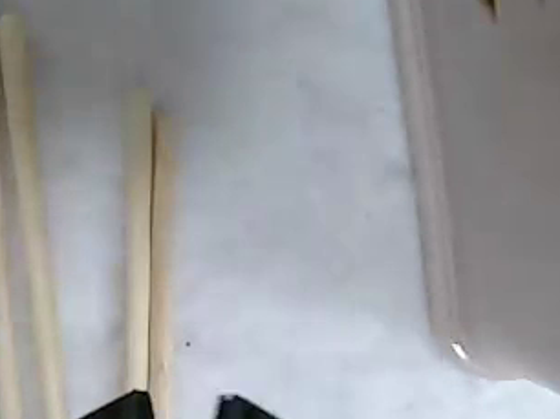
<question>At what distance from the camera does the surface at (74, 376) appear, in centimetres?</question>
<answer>18</answer>
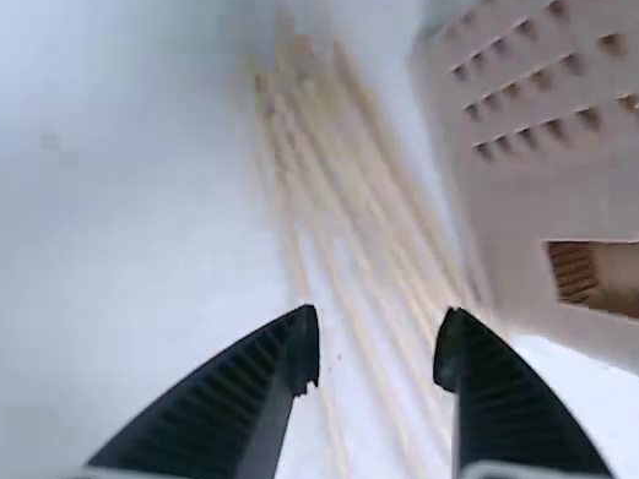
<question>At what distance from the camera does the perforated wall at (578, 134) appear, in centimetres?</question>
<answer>16</answer>
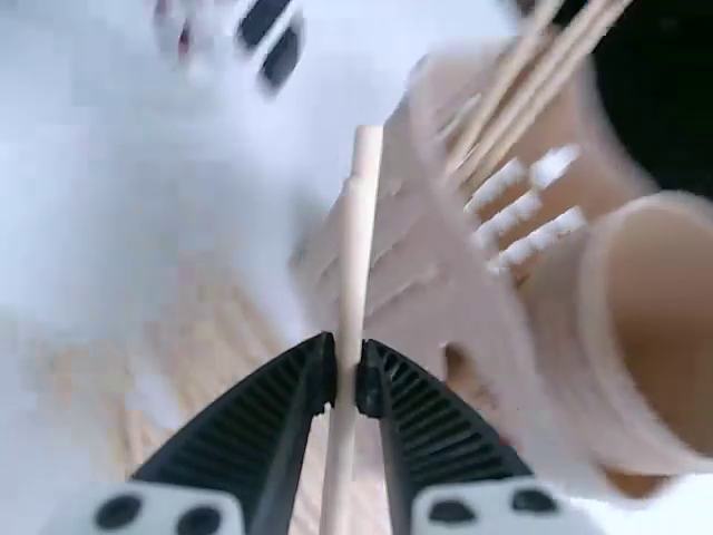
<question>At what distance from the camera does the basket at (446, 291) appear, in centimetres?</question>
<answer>19</answer>
